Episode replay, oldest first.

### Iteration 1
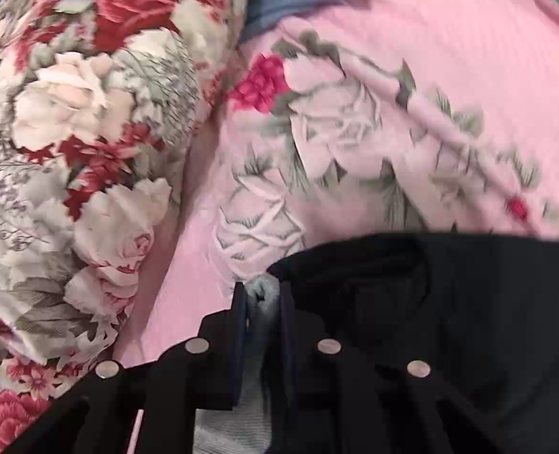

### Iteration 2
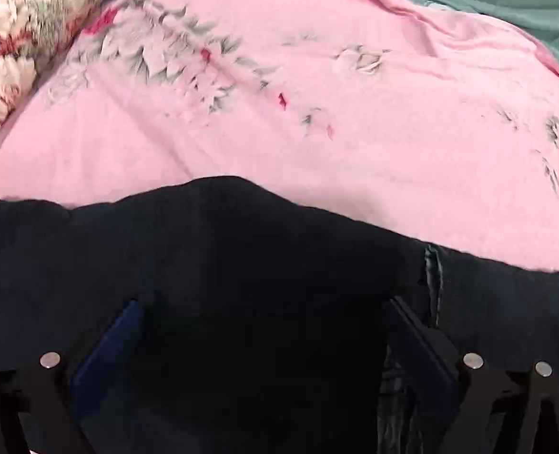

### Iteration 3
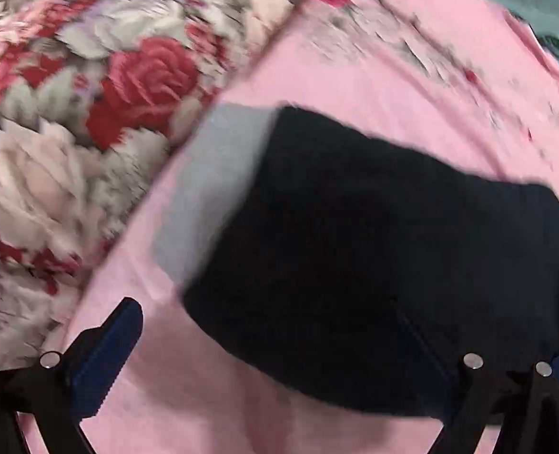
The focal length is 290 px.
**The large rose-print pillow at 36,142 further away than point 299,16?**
no

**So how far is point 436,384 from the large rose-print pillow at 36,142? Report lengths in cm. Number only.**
17.9

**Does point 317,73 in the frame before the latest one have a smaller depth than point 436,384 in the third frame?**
no

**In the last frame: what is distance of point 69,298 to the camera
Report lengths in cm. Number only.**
13.0

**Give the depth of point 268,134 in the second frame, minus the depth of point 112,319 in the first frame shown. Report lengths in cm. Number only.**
5.2

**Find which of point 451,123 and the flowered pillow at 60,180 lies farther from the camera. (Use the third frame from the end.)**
point 451,123

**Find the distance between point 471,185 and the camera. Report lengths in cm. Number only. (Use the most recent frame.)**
15.9

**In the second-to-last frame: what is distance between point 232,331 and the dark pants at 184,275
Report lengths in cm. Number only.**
3.2

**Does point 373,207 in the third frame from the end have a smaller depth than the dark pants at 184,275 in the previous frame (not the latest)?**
no

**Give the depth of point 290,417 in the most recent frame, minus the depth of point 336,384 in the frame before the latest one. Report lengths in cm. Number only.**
2.0

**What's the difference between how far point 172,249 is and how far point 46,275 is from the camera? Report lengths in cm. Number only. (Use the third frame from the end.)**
7.7

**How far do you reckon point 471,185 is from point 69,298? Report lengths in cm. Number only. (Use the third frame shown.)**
25.3

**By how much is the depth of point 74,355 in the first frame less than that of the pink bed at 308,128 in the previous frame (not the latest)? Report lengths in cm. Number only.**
8.1

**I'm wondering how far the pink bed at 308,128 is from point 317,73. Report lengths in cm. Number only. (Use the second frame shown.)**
6.6

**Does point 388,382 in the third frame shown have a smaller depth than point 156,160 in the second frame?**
yes

